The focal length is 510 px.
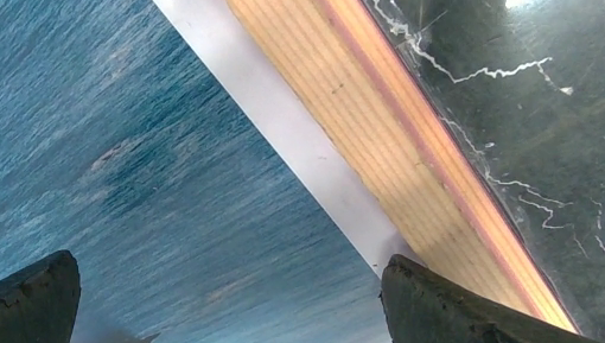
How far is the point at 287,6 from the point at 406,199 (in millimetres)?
52

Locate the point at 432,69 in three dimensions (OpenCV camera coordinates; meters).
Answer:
(0.030, -0.024, 0.128)

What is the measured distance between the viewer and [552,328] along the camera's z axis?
0.096m

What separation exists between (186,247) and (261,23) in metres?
0.076

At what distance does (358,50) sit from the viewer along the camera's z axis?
111 mm

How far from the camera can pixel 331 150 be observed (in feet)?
0.449

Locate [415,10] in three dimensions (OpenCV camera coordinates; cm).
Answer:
(2.5, -3.6, 12.2)

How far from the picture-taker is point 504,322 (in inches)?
3.80

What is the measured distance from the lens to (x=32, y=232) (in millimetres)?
157

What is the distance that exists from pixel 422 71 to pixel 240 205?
6.0cm

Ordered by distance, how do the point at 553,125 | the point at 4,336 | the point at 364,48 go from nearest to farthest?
the point at 4,336, the point at 364,48, the point at 553,125

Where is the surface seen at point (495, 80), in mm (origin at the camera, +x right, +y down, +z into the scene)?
(45, -21, 129)

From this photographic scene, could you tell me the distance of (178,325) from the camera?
0.174 metres

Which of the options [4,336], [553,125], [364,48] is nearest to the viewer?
[4,336]

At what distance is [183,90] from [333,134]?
0.041 metres

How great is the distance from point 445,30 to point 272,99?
43 mm

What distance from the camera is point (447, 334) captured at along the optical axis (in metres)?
0.106

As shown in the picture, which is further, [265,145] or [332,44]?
[265,145]

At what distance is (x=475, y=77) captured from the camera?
129mm

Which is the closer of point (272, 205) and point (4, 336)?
point (4, 336)

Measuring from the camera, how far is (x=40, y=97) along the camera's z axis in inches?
5.26

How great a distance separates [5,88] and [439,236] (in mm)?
121

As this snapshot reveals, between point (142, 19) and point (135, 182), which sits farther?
point (135, 182)
